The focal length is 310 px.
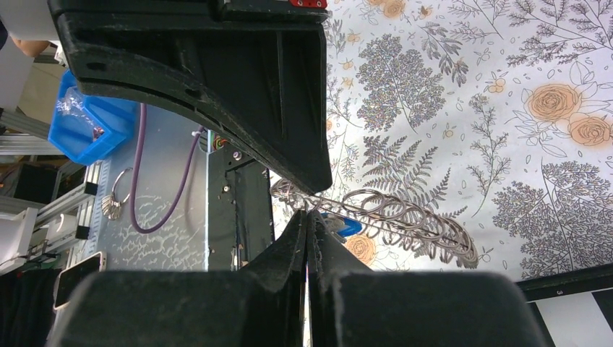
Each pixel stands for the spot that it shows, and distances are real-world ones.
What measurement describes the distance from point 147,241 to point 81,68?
531mm

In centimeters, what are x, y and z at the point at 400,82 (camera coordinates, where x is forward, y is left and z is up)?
(38.7, -11.2, 11.8)

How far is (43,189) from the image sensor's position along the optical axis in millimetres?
2384

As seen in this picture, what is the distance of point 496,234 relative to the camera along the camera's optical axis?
0.931ft

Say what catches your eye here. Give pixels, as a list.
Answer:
- key [340,225]

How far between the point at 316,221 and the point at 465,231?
224 millimetres

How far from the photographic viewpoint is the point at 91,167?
0.80m

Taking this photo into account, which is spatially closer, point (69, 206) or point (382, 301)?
point (382, 301)

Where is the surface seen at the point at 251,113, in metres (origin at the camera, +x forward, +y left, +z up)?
(0.141, 0.026, 0.029)

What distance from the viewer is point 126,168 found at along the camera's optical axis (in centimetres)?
69.0

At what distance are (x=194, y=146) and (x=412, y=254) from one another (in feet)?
1.39

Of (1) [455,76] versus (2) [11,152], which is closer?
(1) [455,76]

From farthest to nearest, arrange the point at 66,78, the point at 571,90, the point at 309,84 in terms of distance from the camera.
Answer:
the point at 66,78
the point at 571,90
the point at 309,84

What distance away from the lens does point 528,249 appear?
268mm

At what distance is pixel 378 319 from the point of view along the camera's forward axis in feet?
0.10

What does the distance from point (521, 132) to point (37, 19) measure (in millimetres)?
357

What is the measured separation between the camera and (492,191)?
0.972 feet

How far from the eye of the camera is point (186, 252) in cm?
49.7
